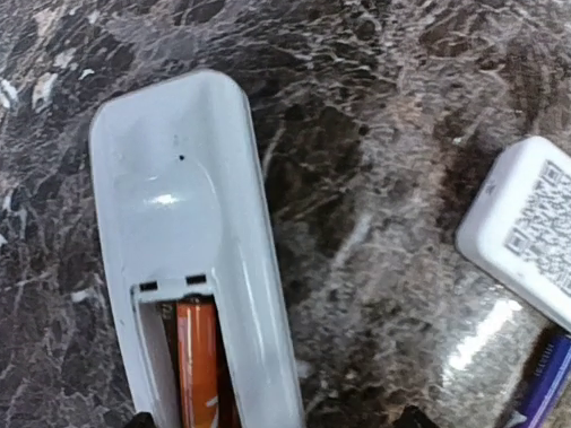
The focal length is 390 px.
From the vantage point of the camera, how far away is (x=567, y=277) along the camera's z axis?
7.7 cm

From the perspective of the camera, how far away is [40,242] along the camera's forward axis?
0.124 metres

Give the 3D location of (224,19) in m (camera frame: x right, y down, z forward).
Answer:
(-0.020, -0.065, 0.117)

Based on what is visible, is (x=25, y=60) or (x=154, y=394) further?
(x=25, y=60)

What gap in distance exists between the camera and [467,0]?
0.105 metres

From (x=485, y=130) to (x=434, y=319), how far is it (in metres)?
0.057

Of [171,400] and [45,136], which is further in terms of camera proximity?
[45,136]

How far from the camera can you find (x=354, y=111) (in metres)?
0.109

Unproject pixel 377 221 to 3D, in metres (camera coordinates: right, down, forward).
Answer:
(0.026, 0.002, 0.107)

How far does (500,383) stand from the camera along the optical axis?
9.8 cm

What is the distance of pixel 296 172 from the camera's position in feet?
0.364

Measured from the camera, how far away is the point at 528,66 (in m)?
0.101

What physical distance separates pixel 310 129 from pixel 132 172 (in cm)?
5.1

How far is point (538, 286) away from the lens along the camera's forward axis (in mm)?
79

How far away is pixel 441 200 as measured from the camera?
10.4 cm

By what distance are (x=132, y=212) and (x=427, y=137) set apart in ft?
0.276

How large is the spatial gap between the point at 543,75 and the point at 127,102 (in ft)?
0.420

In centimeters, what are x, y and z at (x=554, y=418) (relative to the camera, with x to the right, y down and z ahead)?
(8.9, 6.5, 9.3)

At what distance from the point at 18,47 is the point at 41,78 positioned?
2.7 cm

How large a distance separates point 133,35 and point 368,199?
99 millimetres

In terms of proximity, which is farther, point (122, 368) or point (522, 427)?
point (122, 368)
